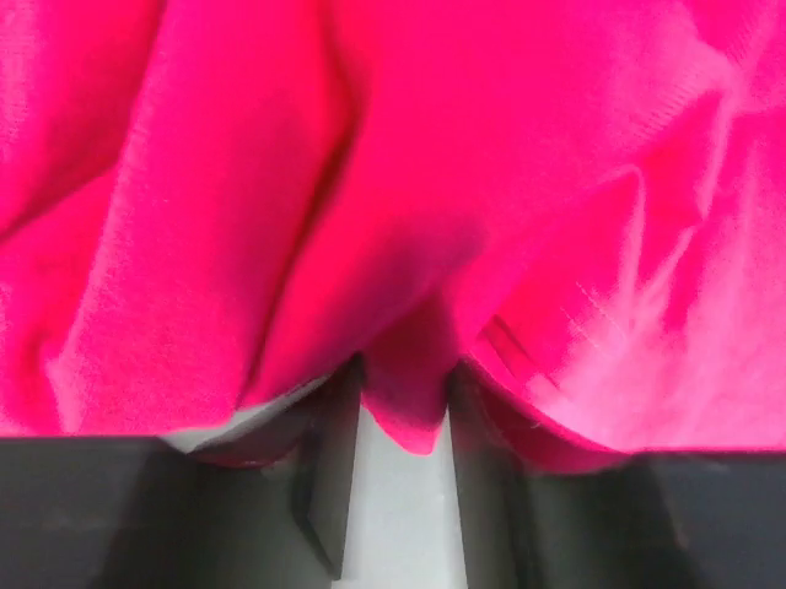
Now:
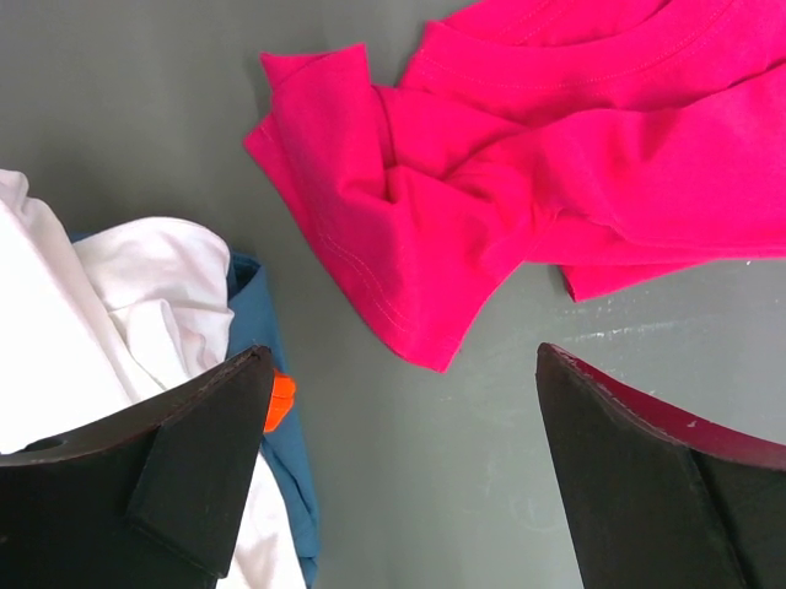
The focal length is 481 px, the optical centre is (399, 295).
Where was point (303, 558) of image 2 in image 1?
out of view
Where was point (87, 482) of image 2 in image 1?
on the gripper
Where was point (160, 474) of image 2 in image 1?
on the gripper
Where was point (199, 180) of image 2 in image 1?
out of view
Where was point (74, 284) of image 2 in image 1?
out of view
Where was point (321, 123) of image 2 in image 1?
out of view
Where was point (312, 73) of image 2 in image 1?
out of view
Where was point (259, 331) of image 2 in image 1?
out of view
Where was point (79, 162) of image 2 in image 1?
out of view
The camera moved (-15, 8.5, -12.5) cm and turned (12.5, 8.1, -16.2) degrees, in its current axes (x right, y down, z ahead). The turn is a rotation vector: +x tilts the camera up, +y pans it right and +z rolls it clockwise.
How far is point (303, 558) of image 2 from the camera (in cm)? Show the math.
In image 1: out of view, so can't triangulate
Depth by eye ≈ 27.6 cm
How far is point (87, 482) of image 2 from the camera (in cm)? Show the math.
In image 1: it moves with the camera, so can't triangulate
Depth by eye ≈ 6.5 cm
